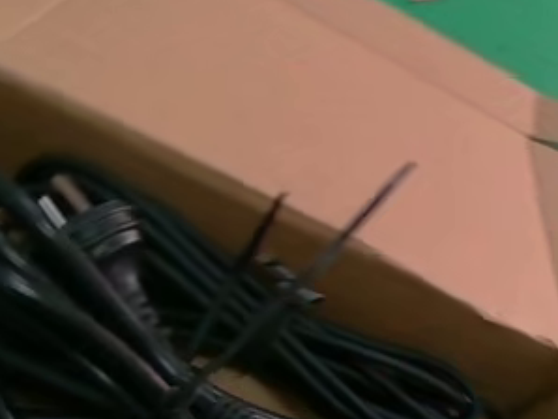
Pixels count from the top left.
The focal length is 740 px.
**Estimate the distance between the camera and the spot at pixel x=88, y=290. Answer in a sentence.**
The spot at pixel x=88, y=290 appears at a camera distance of 208 mm.

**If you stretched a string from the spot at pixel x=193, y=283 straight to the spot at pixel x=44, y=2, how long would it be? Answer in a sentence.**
The actual distance between the spot at pixel x=193, y=283 and the spot at pixel x=44, y=2 is close to 123 mm.

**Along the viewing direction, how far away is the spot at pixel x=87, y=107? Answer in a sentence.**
The distance from the camera to the spot at pixel x=87, y=107 comes out to 253 mm.

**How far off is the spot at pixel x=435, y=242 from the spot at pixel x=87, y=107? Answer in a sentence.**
The distance from the spot at pixel x=87, y=107 to the spot at pixel x=435, y=242 is 135 mm.

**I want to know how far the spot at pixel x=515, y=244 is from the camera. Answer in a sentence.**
From the lens, the spot at pixel x=515, y=244 is about 302 mm away.

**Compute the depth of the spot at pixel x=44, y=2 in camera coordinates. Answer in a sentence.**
The spot at pixel x=44, y=2 lies at roughly 286 mm from the camera.

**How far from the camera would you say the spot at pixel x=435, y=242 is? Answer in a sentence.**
The camera sees the spot at pixel x=435, y=242 at a depth of 280 mm.

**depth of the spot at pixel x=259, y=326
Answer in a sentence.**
The distance between the lens and the spot at pixel x=259, y=326 is 256 mm.

